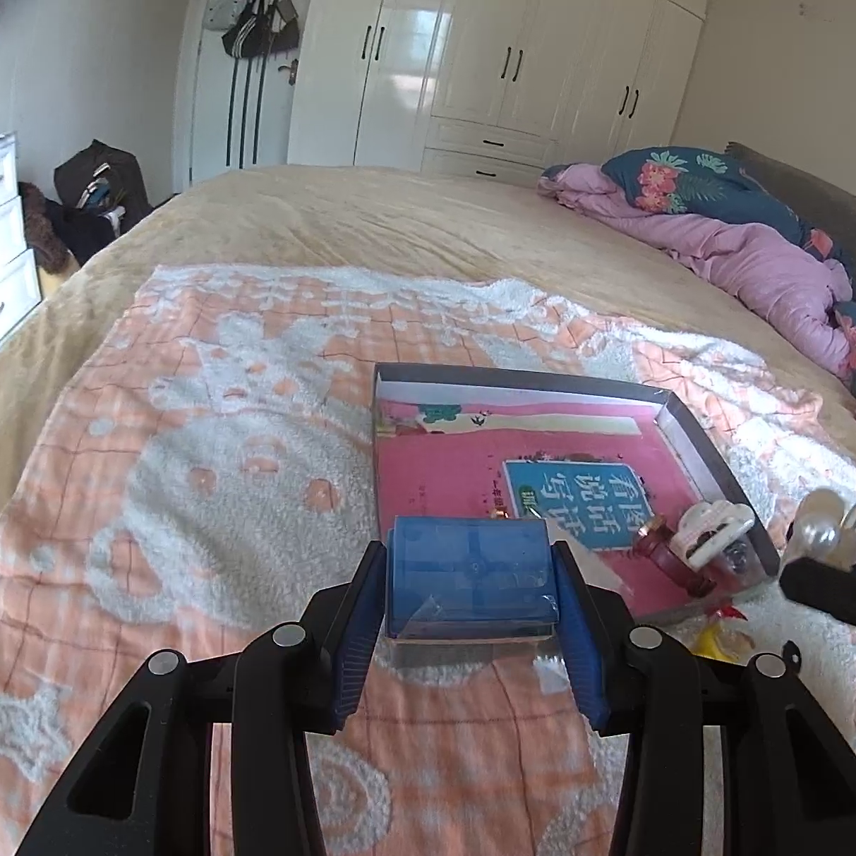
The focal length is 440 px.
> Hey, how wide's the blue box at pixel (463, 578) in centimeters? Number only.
4
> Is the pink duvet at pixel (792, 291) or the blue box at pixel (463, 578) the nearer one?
blue box
